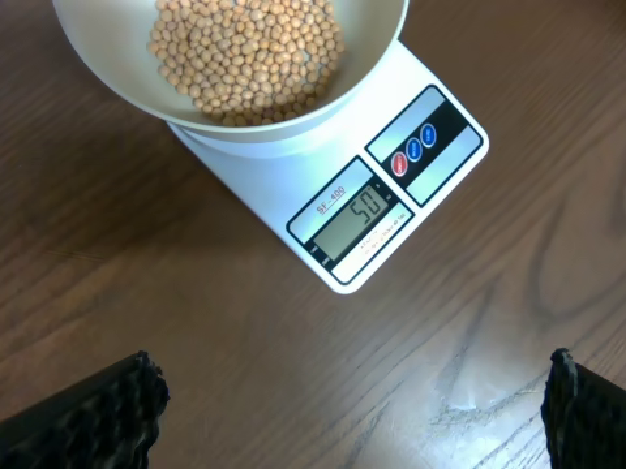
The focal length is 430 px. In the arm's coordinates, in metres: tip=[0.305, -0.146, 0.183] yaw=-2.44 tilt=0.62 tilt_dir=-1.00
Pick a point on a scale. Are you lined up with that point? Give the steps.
Scale: pixel (389, 183)
Spot straight below the gripper: (328, 330)
Error right in the picture ≈ 0.037 m
Error up in the picture ≈ 0.097 m
Picture right, in the arm's axes = (cos(yaw), sin(yaw)) = (cos(-2.44), sin(-2.44)) = (-0.764, -0.645)
Picture up, in the arm's axes = (-sin(yaw), cos(yaw)) = (0.645, -0.764)
Move = error right × picture right + error up × picture up = 0.037 × (-0.764, -0.645) + 0.097 × (0.645, -0.764) = (0.034, -0.098) m
Goal = tip + move = (0.305, -0.146) + (0.034, -0.098) = (0.339, -0.244) m
Distance to move = √(0.034² + (-0.098)²) = 0.104 m
Lined up (within 0.02 m)? 0.104 ≥ 0.02, so no
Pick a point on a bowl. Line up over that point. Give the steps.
Bowl: pixel (374, 26)
Spot straight below the gripper: (328, 330)
Error right in the picture ≈ 0.019 m
Error up in the picture ≈ 0.170 m
Picture right, in the arm's axes = (cos(yaw), sin(yaw)) = (cos(-2.44), sin(-2.44)) = (-0.764, -0.645)
Picture up, in the arm's axes = (-sin(yaw), cos(yaw)) = (0.645, -0.764)
Move = error right × picture right + error up × picture up = 0.019 × (-0.764, -0.645) + 0.170 × (0.645, -0.764) = (0.095, -0.142) m
Goal = tip + move = (0.305, -0.146) + (0.095, -0.142) = (0.400, -0.288) m
Distance to move = √(0.095² + (-0.142)²) = 0.171 m
Lined up before moving (within 0.02 m)? 0.171 ≥ 0.02, so no
